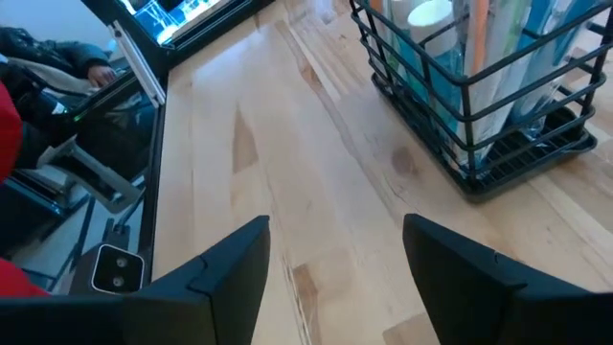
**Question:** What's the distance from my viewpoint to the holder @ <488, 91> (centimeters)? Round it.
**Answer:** 14 centimeters

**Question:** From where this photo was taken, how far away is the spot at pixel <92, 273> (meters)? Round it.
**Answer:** 0.24 meters

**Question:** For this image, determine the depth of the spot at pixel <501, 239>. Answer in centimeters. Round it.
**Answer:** 18 centimeters

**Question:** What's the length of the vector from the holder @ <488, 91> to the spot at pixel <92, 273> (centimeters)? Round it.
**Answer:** 30 centimeters

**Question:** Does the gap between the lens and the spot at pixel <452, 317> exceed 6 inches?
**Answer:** no

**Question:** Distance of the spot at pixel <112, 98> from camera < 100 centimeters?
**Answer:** yes

